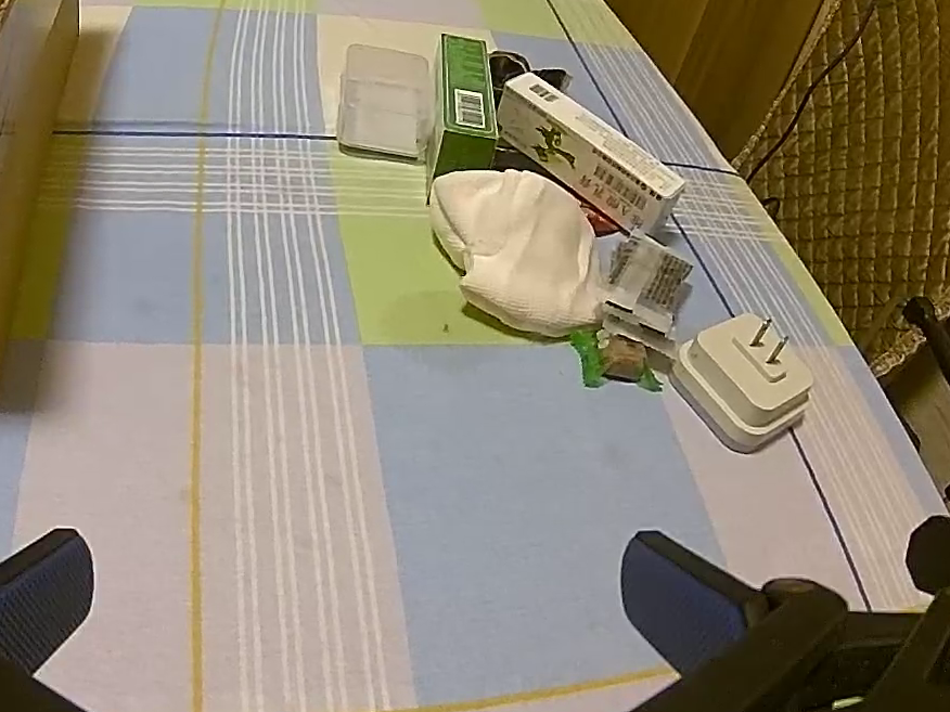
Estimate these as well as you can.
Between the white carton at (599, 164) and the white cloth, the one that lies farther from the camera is the white carton.
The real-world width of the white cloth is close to 7.9 cm.
